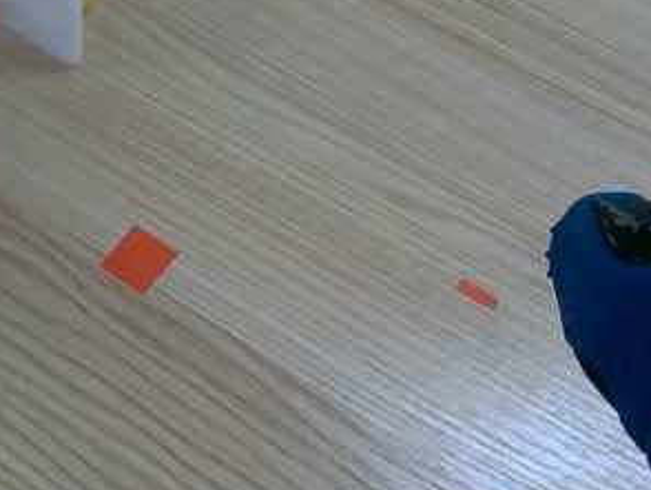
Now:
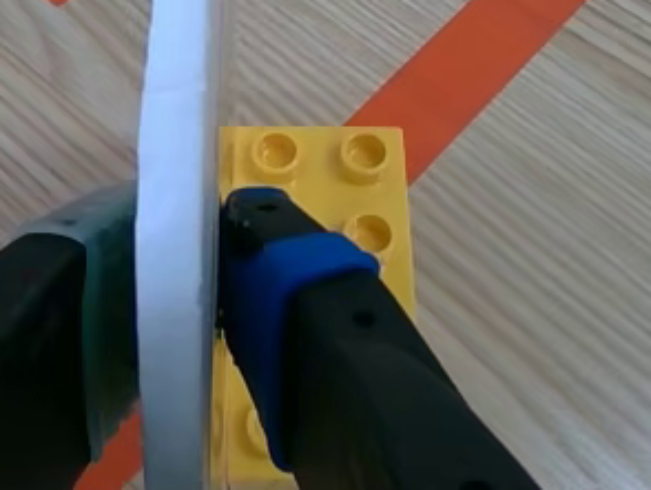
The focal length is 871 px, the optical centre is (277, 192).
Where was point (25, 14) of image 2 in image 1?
out of view
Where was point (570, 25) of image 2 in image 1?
out of view
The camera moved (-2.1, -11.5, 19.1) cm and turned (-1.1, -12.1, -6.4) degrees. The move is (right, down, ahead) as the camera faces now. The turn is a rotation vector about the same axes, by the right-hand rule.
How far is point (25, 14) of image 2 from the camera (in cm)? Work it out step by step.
Same point in image 1: out of view, so can't triangulate
Depth by eye ≈ 20.3 cm
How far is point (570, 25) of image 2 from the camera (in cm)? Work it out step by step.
Same point in image 1: out of view, so can't triangulate
Depth by eye ≈ 19.6 cm
